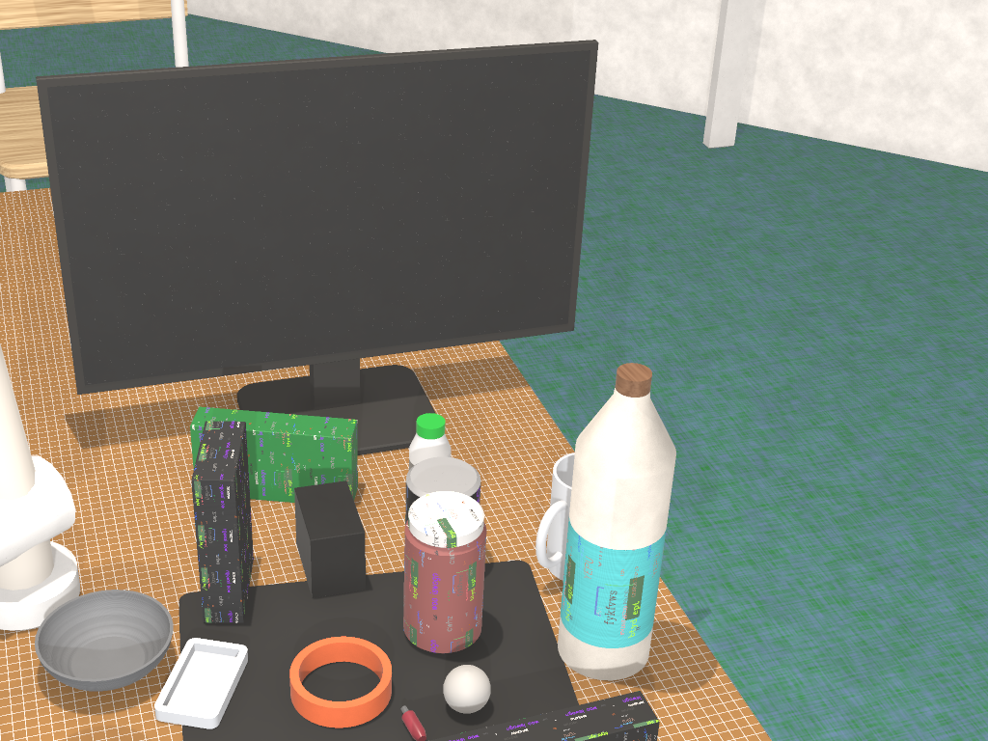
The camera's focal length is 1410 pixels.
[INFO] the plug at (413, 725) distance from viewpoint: 1.24 metres
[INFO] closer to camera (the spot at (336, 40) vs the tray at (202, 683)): the tray at (202, 683)
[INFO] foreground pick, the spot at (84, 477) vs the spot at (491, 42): the spot at (84, 477)
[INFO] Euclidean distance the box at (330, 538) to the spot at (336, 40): 3.55 metres
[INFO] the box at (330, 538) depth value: 1.37 metres
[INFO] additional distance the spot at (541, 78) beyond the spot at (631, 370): 0.33 metres
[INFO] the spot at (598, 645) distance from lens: 1.30 metres
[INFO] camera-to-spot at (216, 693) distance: 1.28 metres
